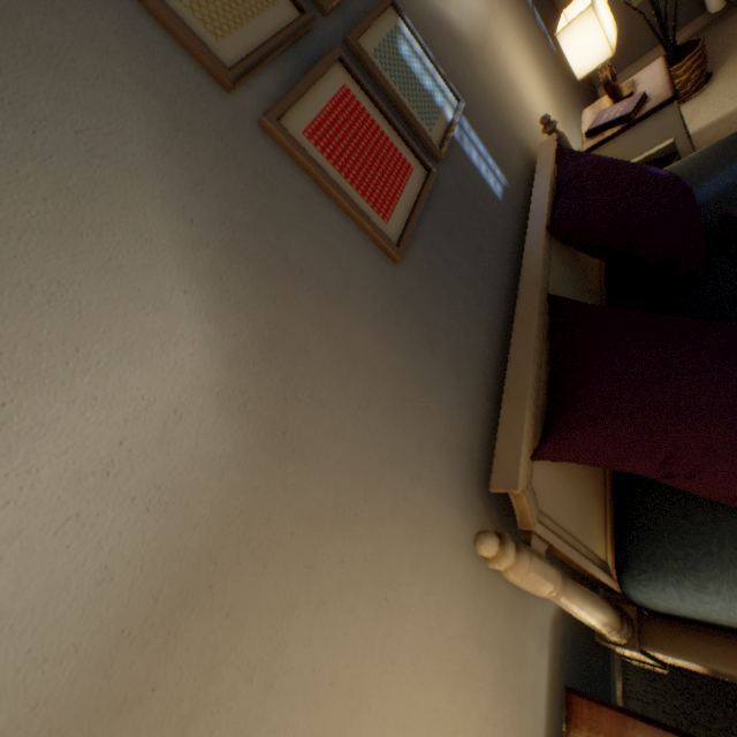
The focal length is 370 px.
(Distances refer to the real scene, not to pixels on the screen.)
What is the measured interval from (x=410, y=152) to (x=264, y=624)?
993mm

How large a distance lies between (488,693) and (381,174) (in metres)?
1.05

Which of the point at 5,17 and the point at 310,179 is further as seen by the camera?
the point at 310,179

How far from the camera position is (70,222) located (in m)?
0.42

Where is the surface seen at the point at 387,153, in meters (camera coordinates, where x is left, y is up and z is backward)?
(-0.04, 0.49, -0.85)

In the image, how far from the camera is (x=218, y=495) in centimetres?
46

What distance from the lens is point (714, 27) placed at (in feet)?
7.95

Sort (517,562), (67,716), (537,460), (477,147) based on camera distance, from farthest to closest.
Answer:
(477,147) > (537,460) > (517,562) > (67,716)

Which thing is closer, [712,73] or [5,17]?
[5,17]

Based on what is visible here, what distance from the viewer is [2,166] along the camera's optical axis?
0.39 metres

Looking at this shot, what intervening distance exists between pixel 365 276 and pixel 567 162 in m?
1.03

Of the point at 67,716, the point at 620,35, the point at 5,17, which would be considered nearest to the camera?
the point at 67,716

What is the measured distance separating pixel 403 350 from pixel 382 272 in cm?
17

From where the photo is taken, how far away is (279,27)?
0.71m

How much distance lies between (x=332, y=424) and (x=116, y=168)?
1.47ft

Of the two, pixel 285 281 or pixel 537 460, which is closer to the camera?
pixel 285 281

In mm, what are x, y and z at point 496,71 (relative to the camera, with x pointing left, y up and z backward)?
(-522, 1205, -1498)

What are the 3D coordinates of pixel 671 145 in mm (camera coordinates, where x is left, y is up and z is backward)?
(-1533, 1126, -1862)

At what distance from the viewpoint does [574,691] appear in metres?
0.66

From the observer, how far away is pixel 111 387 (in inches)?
16.2

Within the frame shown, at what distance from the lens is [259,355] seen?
536 mm

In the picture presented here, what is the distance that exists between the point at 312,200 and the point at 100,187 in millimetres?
328

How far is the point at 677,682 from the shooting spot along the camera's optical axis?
3.06 feet
